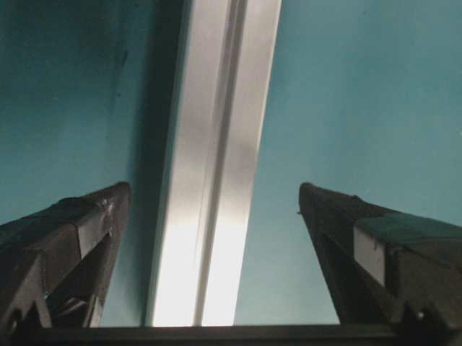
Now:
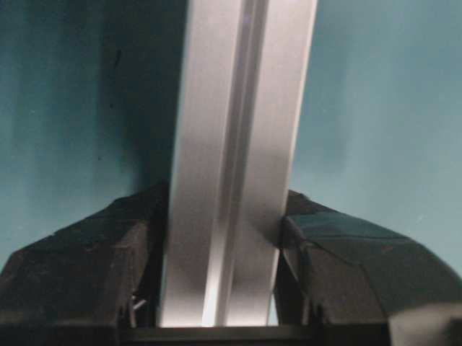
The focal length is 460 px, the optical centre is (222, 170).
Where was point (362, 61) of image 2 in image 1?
[325, 63]
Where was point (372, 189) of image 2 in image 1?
[334, 167]
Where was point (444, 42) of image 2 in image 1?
[391, 48]
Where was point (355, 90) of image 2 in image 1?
[319, 86]
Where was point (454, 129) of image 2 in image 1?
[401, 119]
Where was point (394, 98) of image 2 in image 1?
[351, 93]
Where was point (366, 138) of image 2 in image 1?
[329, 125]
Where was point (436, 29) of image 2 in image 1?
[384, 38]
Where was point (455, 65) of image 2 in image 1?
[401, 67]
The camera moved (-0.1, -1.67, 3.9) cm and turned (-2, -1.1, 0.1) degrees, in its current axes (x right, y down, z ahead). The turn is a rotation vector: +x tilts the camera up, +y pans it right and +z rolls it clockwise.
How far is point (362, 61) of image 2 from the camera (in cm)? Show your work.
Same point in image 1: (325, 63)
Lens distortion: small
Without the rotation = (325, 63) rotated by (2, 1.1, -0.1) degrees = (335, 45)
Parallax in x = 335 - 362 = -27 px
Pixels from centre = 335 - 222 = 113 px
Depth = (focal length * move right - pixels from centre * move ahead) / parallax = (460 * (-0.1) - 113 * 3.9) / (-27) = (-46 - 440.7) / (-27) = -486.7 / (-27) = 18.0 cm
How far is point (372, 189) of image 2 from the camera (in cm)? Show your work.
Same point in image 1: (334, 167)
Lens distortion: small
Without the rotation = (334, 167) rotated by (2, 1.1, -0.1) degrees = (343, 151)
Parallax in y = 151 - 189 = -38 px
Pixels from centre = 151 - 170 = -19 px
Depth = (focal length * move down - pixels from centre * move ahead) / parallax = (460 * (-1.67) - (-19) * 3.9) / (-38) = (-768.2 - (-74.1)) / (-38) = -694.1 / (-38) = 18.3 cm
